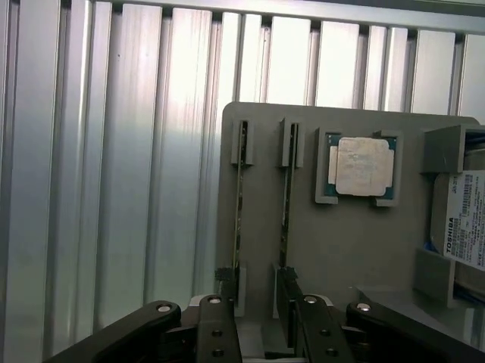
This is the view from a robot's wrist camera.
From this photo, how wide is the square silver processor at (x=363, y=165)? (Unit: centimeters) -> 4.8
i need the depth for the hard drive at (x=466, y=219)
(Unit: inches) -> 7.7
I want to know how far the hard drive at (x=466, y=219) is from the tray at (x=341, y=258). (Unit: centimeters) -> 8.8
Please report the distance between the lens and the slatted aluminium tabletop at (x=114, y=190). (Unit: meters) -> 0.237
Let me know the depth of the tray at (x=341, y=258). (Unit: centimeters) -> 23.5
